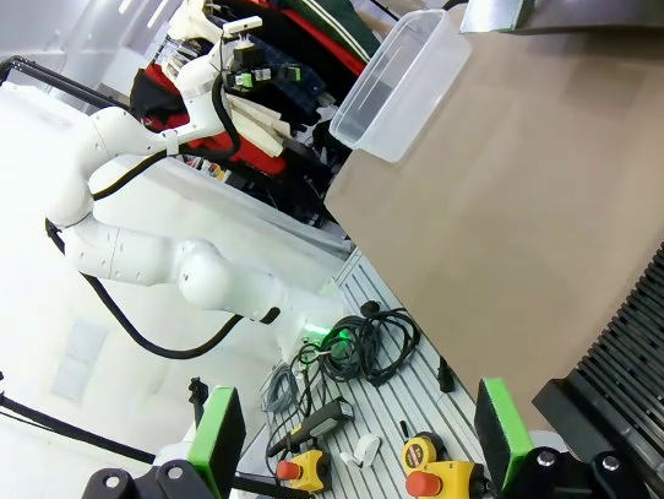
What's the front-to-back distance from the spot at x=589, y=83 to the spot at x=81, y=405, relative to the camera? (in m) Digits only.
1.63
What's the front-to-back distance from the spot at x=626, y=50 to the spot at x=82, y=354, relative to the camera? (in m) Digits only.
1.57
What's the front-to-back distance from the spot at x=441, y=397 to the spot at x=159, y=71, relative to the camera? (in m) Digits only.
1.17
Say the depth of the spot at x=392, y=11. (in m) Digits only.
3.01
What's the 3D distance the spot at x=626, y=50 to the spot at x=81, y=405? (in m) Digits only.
2.72
